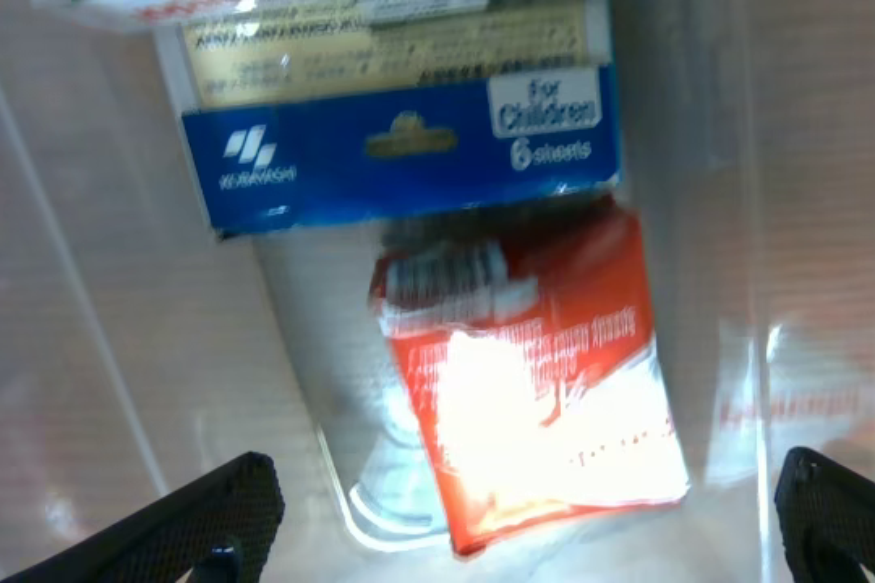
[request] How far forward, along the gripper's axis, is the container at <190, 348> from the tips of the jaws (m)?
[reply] 0.068 m
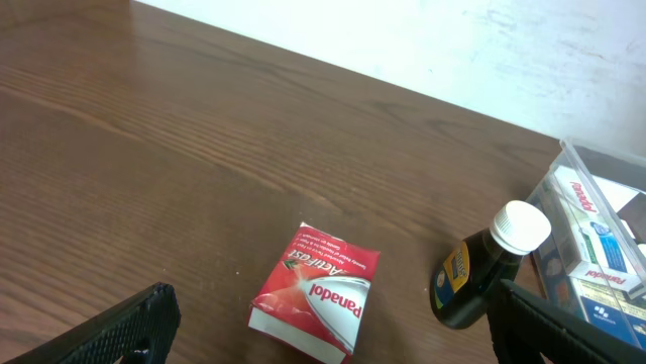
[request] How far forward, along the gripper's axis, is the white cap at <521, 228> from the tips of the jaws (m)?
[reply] 0.099 m
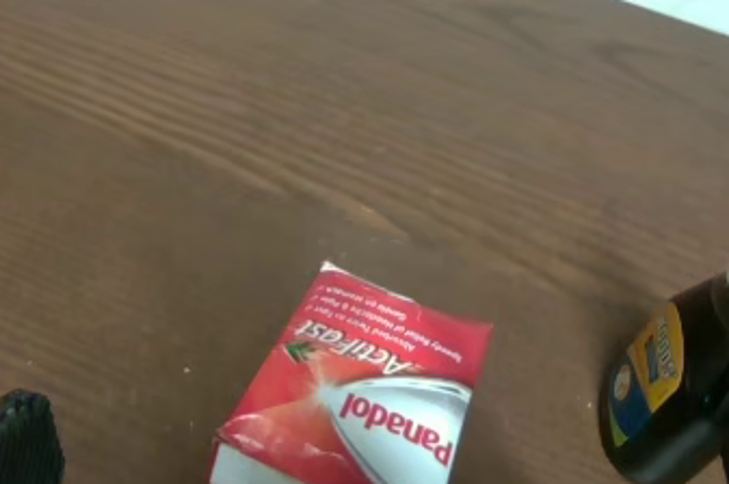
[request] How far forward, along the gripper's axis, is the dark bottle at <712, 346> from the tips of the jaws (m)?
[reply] 0.106 m
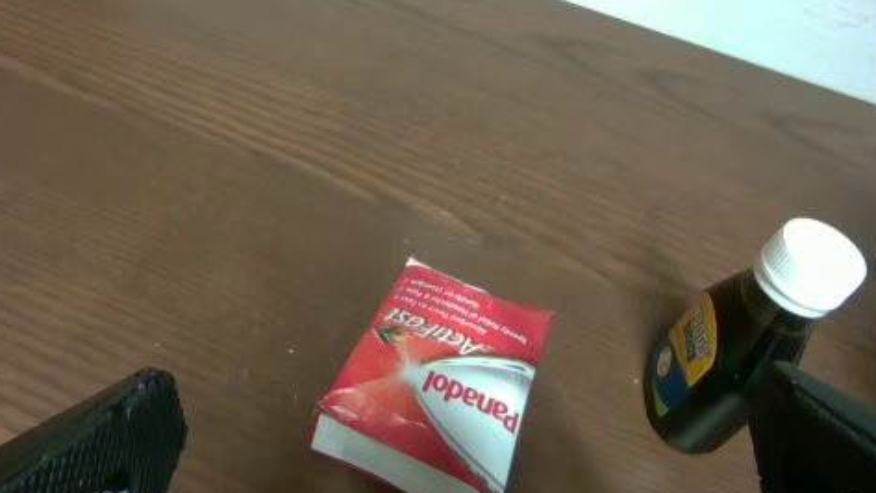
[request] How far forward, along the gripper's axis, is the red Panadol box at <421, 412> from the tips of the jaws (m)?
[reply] 0.087 m
